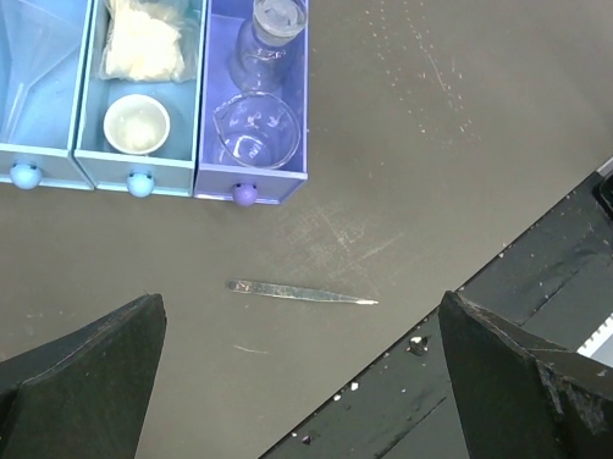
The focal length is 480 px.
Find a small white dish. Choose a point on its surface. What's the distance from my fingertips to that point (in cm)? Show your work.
Where the fingertips would meet: pixel (299, 306), depth ≈ 14.9 cm
Small white dish: pixel (137, 122), depth ≈ 34.6 cm
Forward = object depth - fingertip depth = 34.6 - 14.9 = 19.7 cm
Right of the fingertips ≈ -11.7 cm
Down from the fingertips ≈ -10.8 cm
Distance = √(forward² + right² + down²) = √(19.7² + (-11.7)² + (-10.8)²) = 25.3 cm
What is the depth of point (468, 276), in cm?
43.3
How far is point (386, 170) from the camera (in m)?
0.43
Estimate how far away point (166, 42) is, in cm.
36.2
